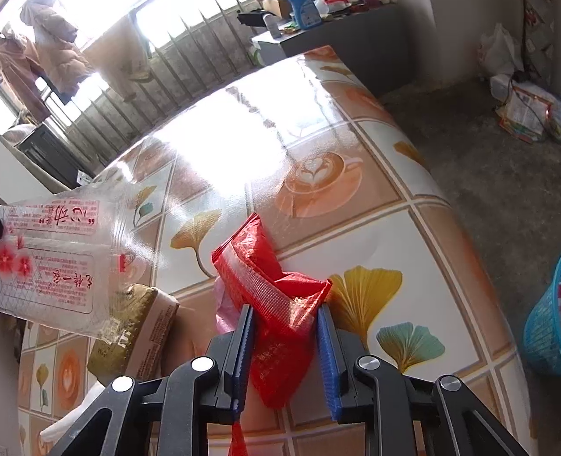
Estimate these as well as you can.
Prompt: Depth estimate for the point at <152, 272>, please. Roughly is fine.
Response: Approx. 20 cm

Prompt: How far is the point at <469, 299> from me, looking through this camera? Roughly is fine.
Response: Approx. 10 cm

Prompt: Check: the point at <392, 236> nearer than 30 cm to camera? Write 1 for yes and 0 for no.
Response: 1

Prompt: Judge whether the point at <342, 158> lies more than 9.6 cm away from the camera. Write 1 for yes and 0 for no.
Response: 1

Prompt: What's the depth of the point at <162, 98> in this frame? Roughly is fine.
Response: Approx. 192 cm

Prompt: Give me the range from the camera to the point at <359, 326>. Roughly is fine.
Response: Approx. 11 cm

